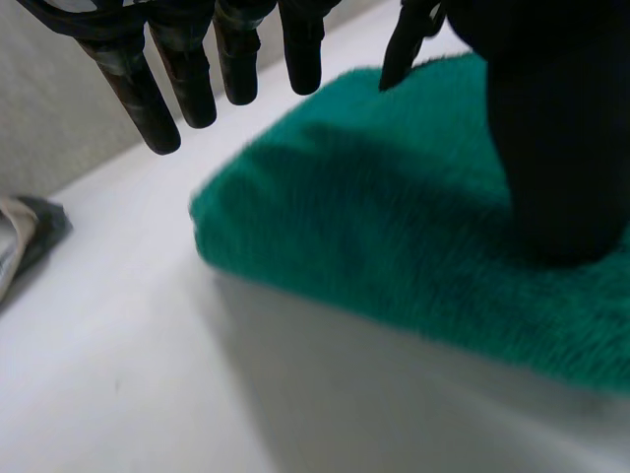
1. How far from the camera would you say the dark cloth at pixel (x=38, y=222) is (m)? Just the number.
0.353
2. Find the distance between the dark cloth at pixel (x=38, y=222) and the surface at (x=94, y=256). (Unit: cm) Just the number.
9.2
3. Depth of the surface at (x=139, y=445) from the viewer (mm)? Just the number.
158
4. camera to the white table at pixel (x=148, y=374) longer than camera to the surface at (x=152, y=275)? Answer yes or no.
No.
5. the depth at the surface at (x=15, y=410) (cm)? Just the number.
20.0
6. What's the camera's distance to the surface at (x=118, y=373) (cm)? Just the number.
19.4
